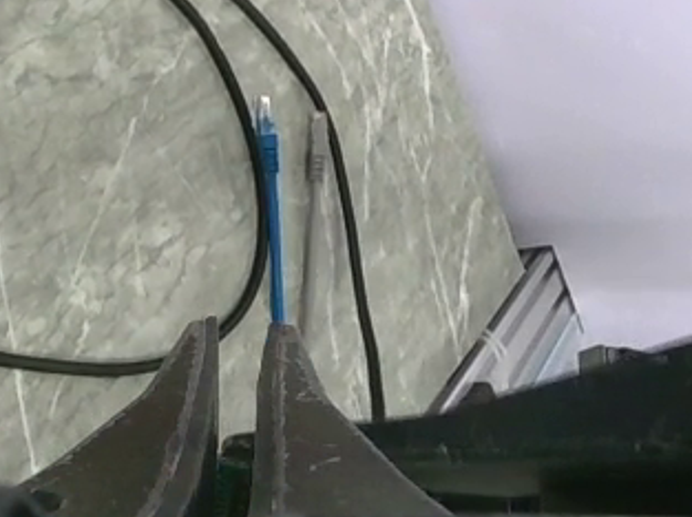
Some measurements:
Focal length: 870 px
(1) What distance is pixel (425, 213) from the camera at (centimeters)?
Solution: 63.4cm
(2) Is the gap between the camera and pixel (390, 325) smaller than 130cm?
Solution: yep
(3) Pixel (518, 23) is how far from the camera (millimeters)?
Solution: 713mm
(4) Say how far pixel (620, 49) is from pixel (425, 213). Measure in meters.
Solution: 0.211m
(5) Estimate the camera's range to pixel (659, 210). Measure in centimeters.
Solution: 73.8cm
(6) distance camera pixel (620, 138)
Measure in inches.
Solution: 28.4in
